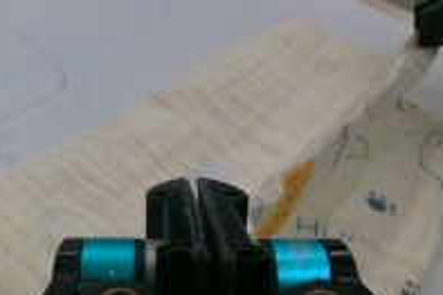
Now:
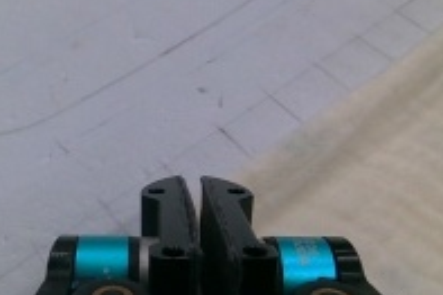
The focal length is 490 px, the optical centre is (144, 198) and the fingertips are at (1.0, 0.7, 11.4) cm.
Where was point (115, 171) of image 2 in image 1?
out of view
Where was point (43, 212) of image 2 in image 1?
out of view
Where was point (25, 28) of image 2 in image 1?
out of view
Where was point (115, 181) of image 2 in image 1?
out of view
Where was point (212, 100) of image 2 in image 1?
[4, 162]
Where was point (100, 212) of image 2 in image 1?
out of view
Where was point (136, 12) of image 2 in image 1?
out of view
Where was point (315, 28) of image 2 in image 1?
[76, 121]
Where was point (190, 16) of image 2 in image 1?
out of view
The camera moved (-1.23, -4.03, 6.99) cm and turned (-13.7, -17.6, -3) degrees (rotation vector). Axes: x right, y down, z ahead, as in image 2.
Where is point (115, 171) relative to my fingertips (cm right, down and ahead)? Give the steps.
Same point in image 1: out of view, so can't triangulate
Depth by eye ≈ 13.0 cm
Right of the camera = (x - centre x) × depth / focal length = (115 - 144) × 13.0 / 490 = -0.8 cm
Down from the camera = (y - centre y) × depth / focal length = (171 - 198) × 13.0 / 490 = -0.7 cm
From the fingertips = (right, down, depth) - fingertips = (-0.8, -0.7, 13.0) - (1.0, 0.7, 11.4) = (-1.8, -1.4, 1.6) cm
Would closing now pinch that exact spot? no
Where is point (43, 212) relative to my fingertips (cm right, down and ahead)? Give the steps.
Same point in image 1: out of view, so can't triangulate
Depth by eye ≈ 12.4 cm
Right of the camera = (x - centre x) × depth / focal length = (43 - 144) × 12.4 / 490 = -2.6 cm
Down from the camera = (y - centre y) × depth / focal length = (212 - 198) × 12.4 / 490 = 0.4 cm
From the fingertips = (right, down, depth) - fingertips = (-2.6, 0.4, 12.4) - (1.0, 0.7, 11.4) = (-3.6, -0.3, 1.0) cm
Would closing now pinch that exact spot? maybe
